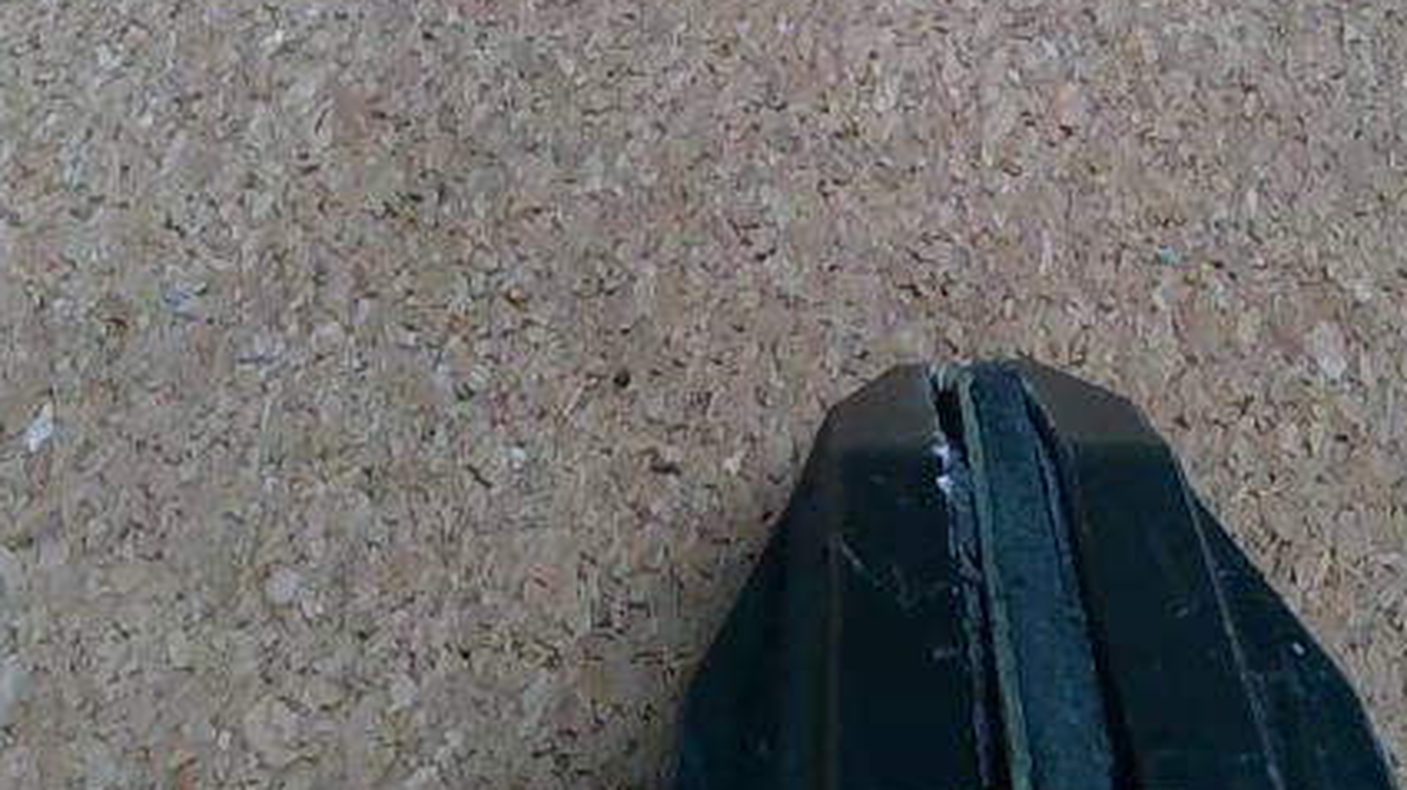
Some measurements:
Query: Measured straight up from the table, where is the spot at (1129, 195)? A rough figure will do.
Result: 0 mm
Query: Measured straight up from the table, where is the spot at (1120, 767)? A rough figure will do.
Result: 37 mm
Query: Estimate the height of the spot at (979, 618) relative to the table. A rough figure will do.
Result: 33 mm
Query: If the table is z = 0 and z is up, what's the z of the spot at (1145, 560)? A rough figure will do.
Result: 31 mm
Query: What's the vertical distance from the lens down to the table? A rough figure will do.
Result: 101 mm
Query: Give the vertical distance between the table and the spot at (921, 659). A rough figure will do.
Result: 35 mm
